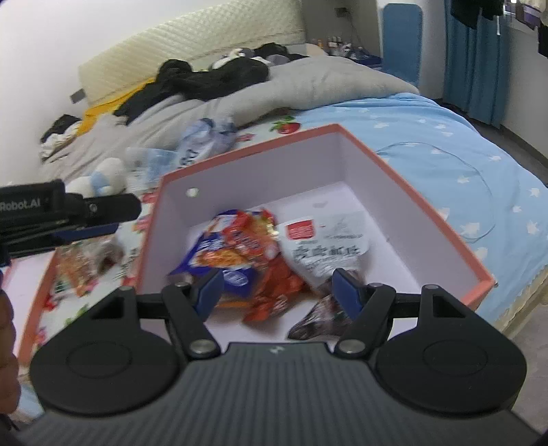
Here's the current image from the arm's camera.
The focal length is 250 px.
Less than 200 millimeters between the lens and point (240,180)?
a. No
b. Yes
a
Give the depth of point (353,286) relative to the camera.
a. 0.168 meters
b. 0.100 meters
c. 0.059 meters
b
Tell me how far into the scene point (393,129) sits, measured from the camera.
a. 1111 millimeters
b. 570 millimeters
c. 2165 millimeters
b
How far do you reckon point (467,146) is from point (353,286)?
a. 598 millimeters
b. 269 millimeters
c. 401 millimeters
a
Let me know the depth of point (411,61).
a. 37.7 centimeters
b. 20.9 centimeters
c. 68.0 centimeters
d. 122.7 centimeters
d
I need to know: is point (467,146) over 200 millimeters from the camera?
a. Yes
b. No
a
